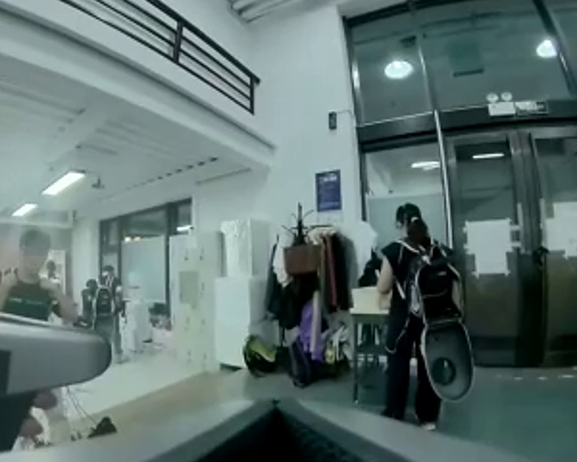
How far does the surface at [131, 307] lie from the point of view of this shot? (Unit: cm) 409.9 centimeters
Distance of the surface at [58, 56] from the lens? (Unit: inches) 57.3 inches
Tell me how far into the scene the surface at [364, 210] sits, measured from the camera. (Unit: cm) 324.0 centimeters
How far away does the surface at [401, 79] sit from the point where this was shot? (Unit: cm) 320.4 centimeters
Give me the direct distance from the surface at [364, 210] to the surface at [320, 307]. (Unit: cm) 126.8 centimeters
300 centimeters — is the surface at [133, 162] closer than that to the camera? No
